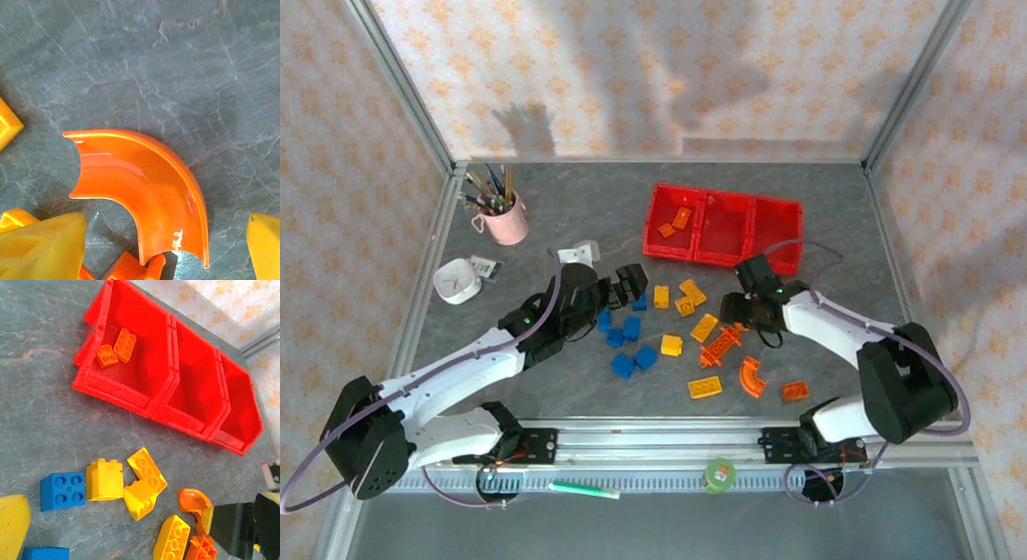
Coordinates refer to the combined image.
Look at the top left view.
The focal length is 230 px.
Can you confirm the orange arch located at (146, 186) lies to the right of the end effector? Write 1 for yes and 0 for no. 0
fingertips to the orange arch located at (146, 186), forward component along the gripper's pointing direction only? 2.3 centimeters more.
